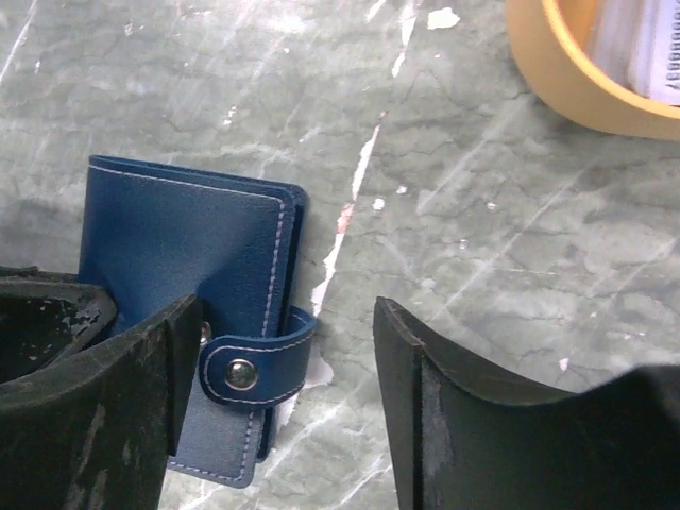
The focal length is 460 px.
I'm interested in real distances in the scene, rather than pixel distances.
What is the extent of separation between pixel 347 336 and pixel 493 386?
90mm

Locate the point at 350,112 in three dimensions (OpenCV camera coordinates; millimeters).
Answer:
(3, -47, 152)

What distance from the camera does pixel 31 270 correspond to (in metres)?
0.162

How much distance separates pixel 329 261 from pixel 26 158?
4.80 inches

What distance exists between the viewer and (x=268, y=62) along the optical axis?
15.2 cm

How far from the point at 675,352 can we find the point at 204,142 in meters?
0.170

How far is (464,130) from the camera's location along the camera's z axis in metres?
0.150

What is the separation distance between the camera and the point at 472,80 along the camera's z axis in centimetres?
14.7

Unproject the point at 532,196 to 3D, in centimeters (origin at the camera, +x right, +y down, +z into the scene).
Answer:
(6.1, -1.9, 15.1)

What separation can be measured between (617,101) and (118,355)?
0.120 meters

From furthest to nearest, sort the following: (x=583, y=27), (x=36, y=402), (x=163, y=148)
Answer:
(x=163, y=148) > (x=583, y=27) > (x=36, y=402)

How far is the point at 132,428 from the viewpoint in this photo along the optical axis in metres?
0.086

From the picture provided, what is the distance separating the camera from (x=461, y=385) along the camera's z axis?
0.077 meters

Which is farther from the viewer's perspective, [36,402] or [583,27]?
[583,27]

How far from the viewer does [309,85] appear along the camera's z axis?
0.152 m

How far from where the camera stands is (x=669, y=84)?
0.115 m

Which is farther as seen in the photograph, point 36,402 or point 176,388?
point 176,388
